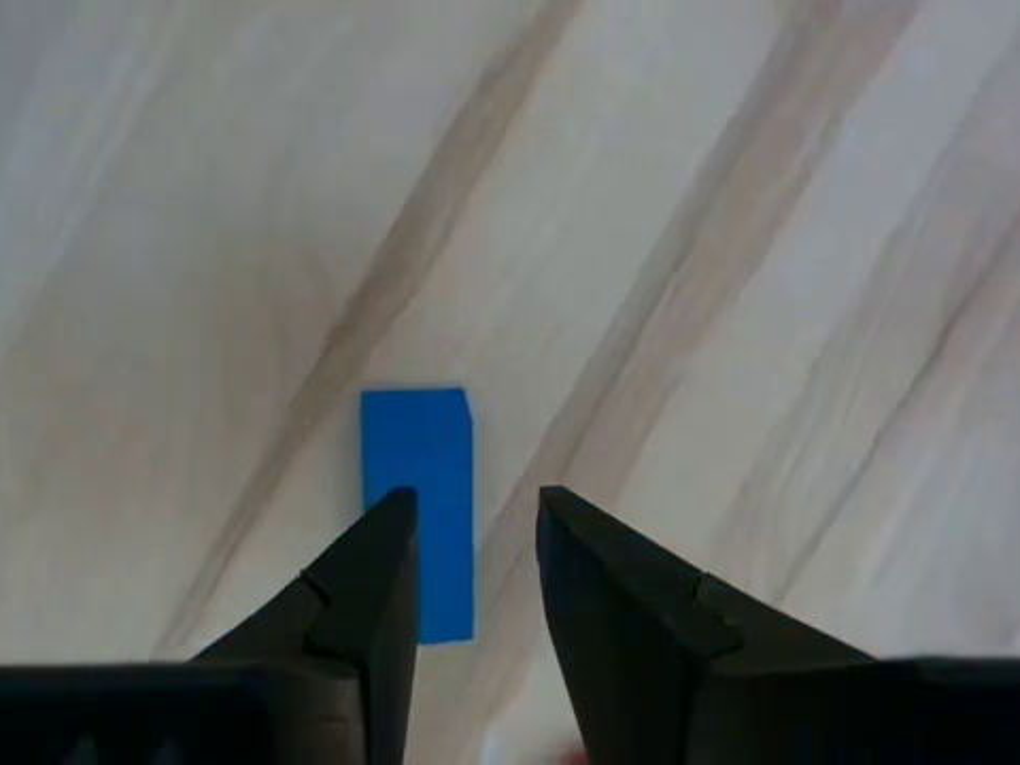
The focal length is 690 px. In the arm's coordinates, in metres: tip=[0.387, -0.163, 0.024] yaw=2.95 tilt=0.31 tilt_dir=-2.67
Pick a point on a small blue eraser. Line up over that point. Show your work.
Small blue eraser: pixel (415, 421)
Going straight down, the gripper lands at: (432, 471)
Error right in the image ≈ -0.003 m
Error up in the image ≈ 0.010 m
Image right, in the arm's axes = (cos(yaw), sin(yaw)) = (cos(2.95), sin(2.95)) = (-0.982, 0.190)
Image up, in the arm's axes = (-sin(yaw), cos(yaw)) = (-0.190, -0.982)
Move = error right · image right + error up · image up = -0.003 · (-0.982, 0.190) + 0.010 · (-0.190, -0.982) = (0.001, -0.010) m
Goal = tip + move = (0.387, -0.163) + (0.001, -0.010) = (0.388, -0.173) m
Length of the move = √(0.001² + (-0.010)²) = 0.010 m
Lined up before moving (within 0.02 m)? 0.010 < 0.02, so yes
